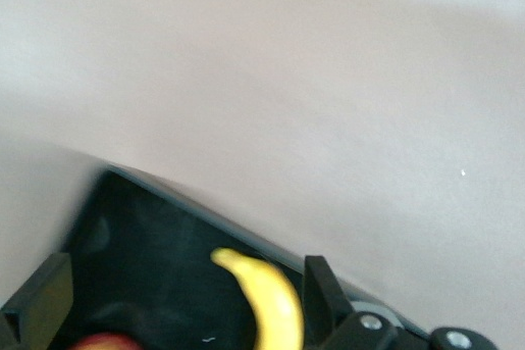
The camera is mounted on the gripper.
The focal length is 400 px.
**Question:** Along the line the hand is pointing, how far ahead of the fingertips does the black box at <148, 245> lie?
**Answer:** roughly 8.8 inches

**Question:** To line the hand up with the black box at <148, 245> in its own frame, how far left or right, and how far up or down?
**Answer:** left: 2.1 inches / down: 3.0 inches

